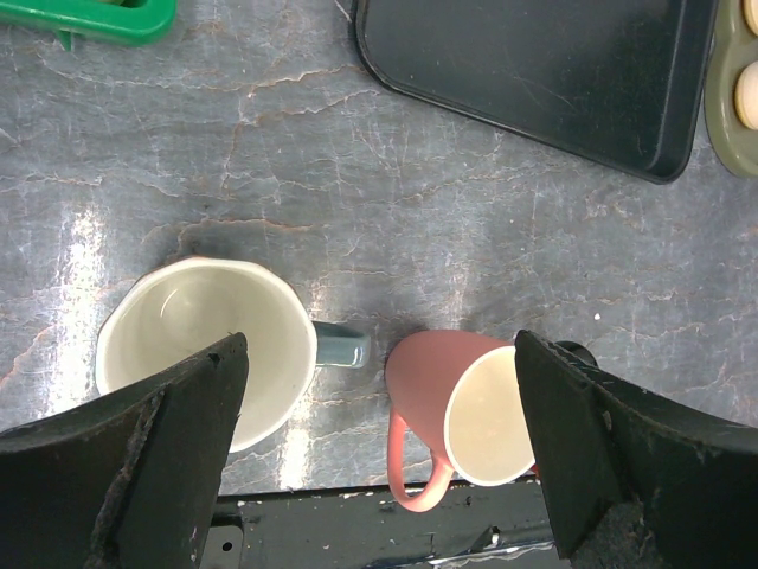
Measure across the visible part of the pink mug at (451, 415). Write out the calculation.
Physical size ≈ 9.5 cm
Edge pixels: (437, 331), (462, 477)
Size in the image = √((462 − 437)² + (477 − 331)²) = 148 px
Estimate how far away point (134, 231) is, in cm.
26.7
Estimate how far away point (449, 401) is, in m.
0.248
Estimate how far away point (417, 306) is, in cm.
35.2
